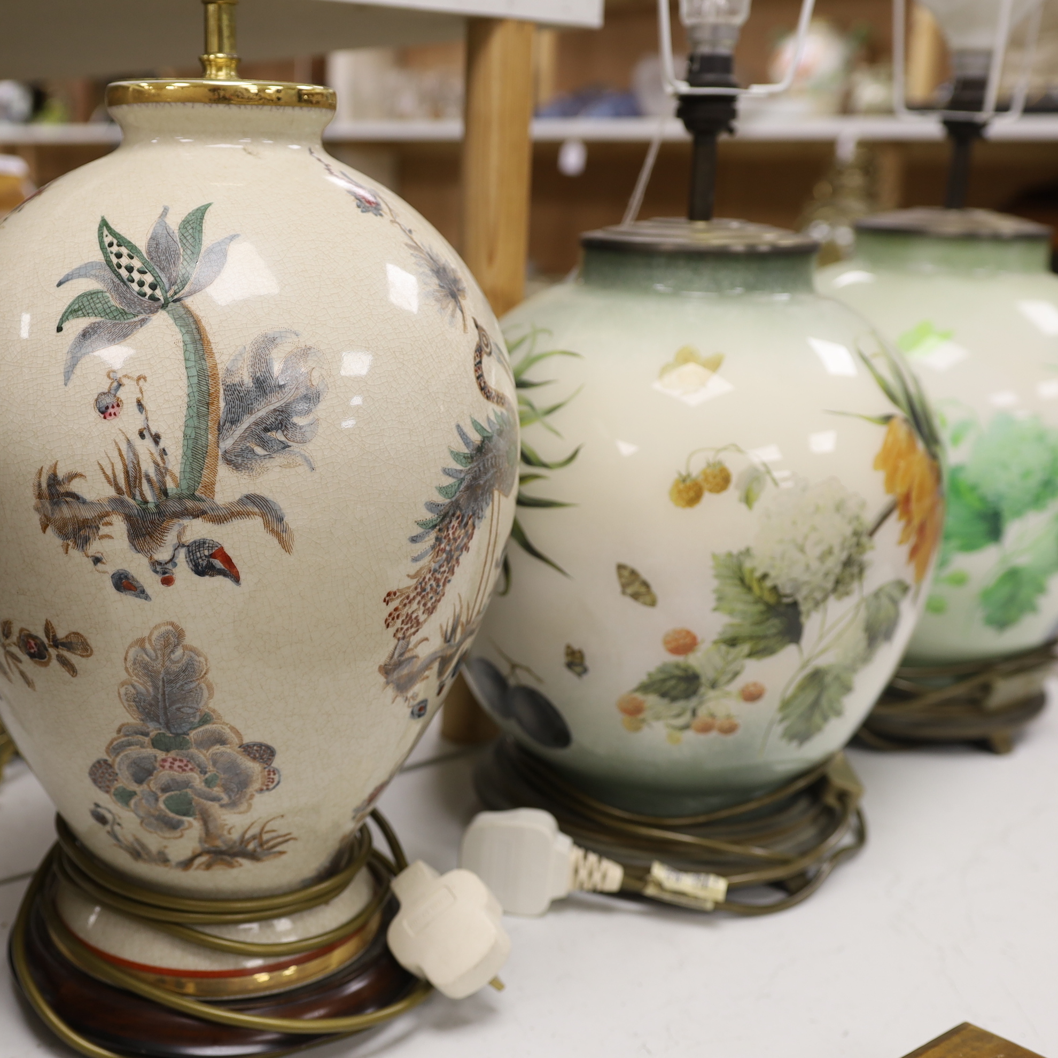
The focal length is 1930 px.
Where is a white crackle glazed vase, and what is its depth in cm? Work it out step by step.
Position in the image: (213, 487)
Edge pixels: (201, 81), (219, 957)
Size in the image = √((219 − 201)² + (957 − 81)²) = 876 px
Real size ≈ 34.5 cm
Distance from the camera = focal length × real size / size in the image = 1930 × 34.5 / 876 = 76.0 cm
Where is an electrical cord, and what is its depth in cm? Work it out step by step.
Position in the image: (703, 839)
Edge pixels: (481, 798), (859, 849)
Size in the image = √((859 − 481)² + (849 − 798)²) = 381 px
Real size ≈ 19.1 cm
Distance from the camera = focal length × real size / size in the image = 1930 × 19.1 / 381 = 96.8 cm
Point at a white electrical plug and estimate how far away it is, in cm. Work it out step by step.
Position in the image: (532, 860)
Edge pixels: (463, 839), (621, 887)
Size in the image = √((621 − 463)² + (887 − 839)²) = 165 px
Real size ≈ 8.0 cm
Distance from the camera = focal length × real size / size in the image = 1930 × 8.0 / 165 = 93.6 cm
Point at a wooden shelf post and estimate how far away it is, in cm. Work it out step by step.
Position in the image: (492, 223)
Edge pixels: (467, 736), (505, 20)
Size in the image = √((505 − 467)² + (736 − 20)²) = 717 px
Real size ≈ 38.4 cm
Distance from the camera = focal length × real size / size in the image = 1930 × 38.4 / 717 = 103.4 cm
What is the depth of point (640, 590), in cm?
88.8
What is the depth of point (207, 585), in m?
0.743
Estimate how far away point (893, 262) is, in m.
1.100
